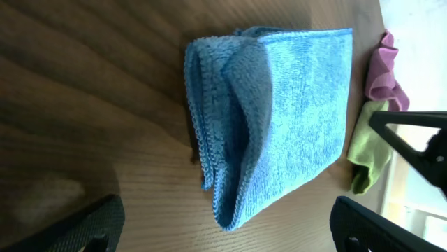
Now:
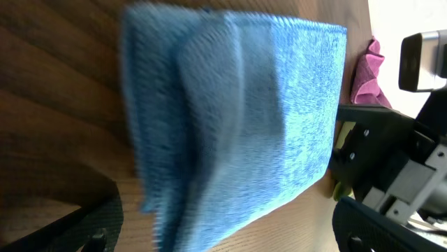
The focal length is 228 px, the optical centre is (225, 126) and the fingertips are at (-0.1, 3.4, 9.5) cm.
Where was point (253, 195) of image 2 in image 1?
[283, 173]
